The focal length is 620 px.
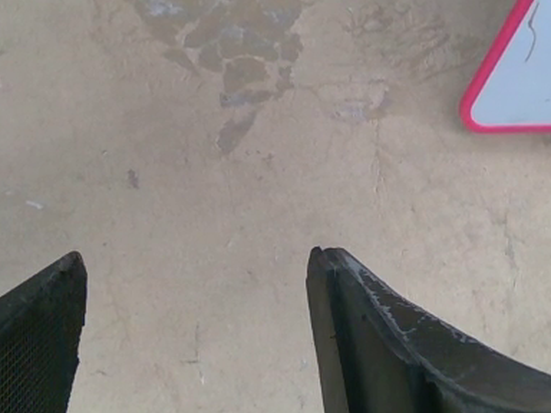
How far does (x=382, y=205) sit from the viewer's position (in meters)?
0.377

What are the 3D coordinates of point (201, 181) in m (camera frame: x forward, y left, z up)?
(0.348, 0.042, 0.015)

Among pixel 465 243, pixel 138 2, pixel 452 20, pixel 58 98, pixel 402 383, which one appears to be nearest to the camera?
pixel 402 383

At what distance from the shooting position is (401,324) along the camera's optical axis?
10.1cm

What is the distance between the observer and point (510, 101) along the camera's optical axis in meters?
0.365

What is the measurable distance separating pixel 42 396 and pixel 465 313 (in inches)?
12.13

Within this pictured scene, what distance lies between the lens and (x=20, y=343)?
0.101 m

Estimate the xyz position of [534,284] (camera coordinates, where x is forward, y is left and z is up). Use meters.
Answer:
(0.396, -0.160, -0.048)

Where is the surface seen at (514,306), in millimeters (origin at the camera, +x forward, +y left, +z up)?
(389, -145, -60)

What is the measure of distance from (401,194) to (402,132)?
40 millimetres

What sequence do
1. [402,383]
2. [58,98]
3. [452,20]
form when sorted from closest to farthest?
[402,383] → [58,98] → [452,20]

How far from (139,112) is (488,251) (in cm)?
22.8

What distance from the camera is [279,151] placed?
36.5 centimetres

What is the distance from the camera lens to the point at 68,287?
13.1cm

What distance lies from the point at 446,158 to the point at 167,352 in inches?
8.23

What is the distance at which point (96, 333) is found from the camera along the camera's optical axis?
31.7 centimetres

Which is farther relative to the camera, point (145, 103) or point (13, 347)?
point (145, 103)

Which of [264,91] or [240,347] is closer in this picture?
[240,347]

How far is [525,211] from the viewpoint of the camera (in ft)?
1.329

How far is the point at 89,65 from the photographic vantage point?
34.2 cm

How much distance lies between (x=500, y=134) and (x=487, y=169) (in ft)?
0.093

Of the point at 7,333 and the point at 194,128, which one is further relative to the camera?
the point at 194,128

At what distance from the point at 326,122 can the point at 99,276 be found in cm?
16.1
